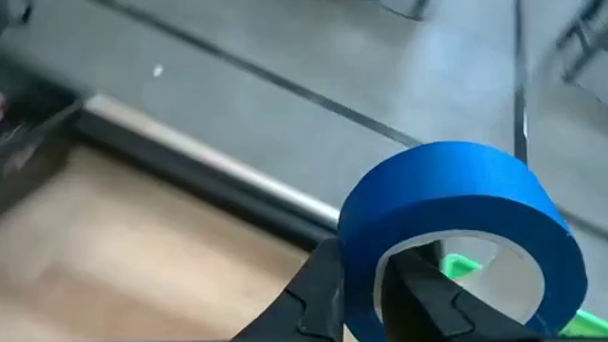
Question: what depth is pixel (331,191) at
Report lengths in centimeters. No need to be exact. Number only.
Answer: 147

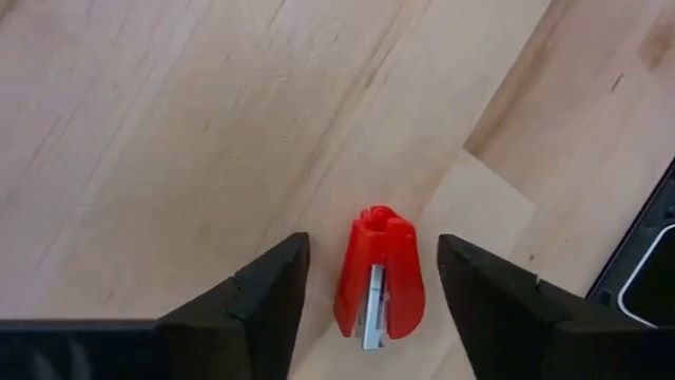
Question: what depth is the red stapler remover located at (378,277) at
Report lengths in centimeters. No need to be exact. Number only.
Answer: 11

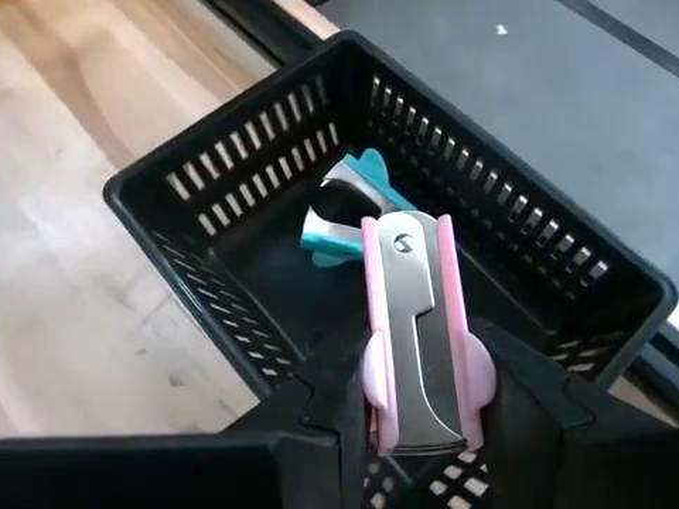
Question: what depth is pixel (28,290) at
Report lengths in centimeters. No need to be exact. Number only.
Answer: 20

